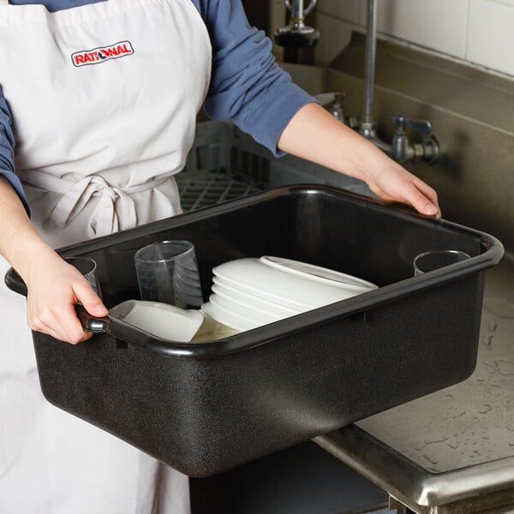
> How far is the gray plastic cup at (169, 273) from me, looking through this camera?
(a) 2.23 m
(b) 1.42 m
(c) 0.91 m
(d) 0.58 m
a
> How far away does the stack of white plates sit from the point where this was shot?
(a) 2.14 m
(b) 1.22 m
a
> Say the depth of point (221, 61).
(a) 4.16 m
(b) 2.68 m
b
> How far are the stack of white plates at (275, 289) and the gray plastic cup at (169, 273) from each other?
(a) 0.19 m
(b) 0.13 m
a
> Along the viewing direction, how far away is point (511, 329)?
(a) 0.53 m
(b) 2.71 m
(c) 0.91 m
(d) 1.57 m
b
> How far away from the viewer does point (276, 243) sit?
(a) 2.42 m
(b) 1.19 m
a
